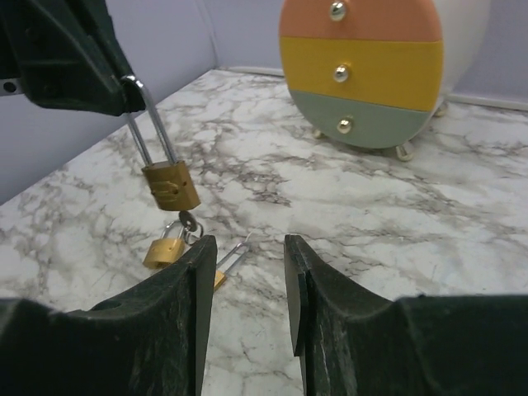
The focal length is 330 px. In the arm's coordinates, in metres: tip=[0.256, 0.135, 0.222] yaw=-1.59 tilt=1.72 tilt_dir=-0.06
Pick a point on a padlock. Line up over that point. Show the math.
Padlock: at (169, 181)
Where the gripper would land: (312, 392)
Gap right in the image ≈ -0.041 m
Gap up in the image ≈ 0.035 m
Image right, in the arm's axes = (cos(yaw), sin(yaw)) = (cos(-1.59), sin(-1.59)) = (-0.019, -1.000)
Image up, in the arm's axes = (-sin(yaw), cos(yaw)) = (1.000, -0.019)
Move = gap right * image right + gap up * image up = -0.041 * (-0.019, -1.000) + 0.035 * (1.000, -0.019) = (0.036, 0.040) m
Goal = tip + move = (0.256, 0.135) + (0.036, 0.040) = (0.292, 0.175) m
Length of the move = sqrt(0.036^2 + 0.040^2) = 0.054 m
Already lined up (within 0.02 m)? 0.054 >= 0.02, so no
